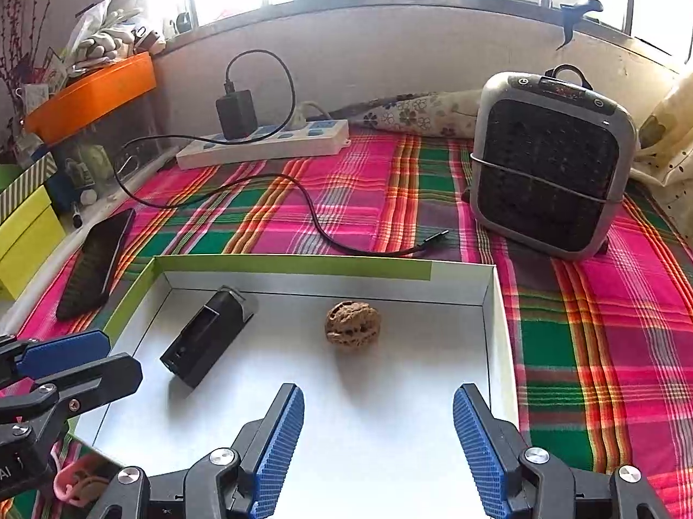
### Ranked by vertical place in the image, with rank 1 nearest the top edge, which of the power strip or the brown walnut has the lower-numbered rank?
the power strip

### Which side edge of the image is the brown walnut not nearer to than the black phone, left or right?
left

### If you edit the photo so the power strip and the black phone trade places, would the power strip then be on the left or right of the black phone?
left

